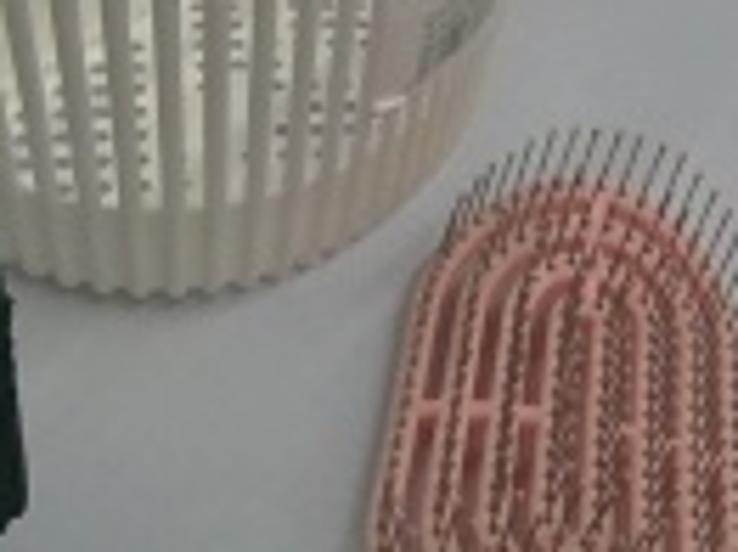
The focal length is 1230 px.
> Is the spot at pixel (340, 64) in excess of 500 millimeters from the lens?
No
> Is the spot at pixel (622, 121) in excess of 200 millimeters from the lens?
Yes
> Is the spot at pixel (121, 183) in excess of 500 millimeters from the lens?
No
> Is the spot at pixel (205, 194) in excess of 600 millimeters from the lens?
No
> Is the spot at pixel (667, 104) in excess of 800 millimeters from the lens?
No
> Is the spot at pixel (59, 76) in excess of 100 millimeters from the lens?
Yes
